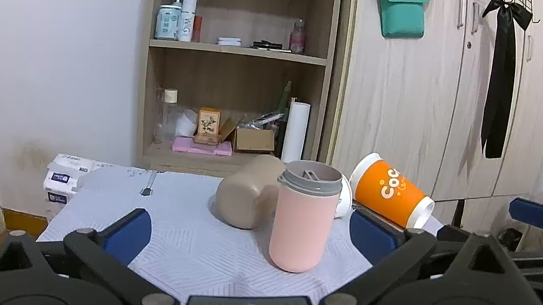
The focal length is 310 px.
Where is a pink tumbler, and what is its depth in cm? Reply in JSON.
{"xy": [311, 187], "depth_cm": 27.7}
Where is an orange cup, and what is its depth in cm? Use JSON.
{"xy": [380, 189], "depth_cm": 44.5}
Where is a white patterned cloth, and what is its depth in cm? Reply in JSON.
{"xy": [193, 255], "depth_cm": 31.9}
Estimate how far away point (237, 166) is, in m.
0.838
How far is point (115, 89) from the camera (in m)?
1.073
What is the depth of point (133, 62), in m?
1.052
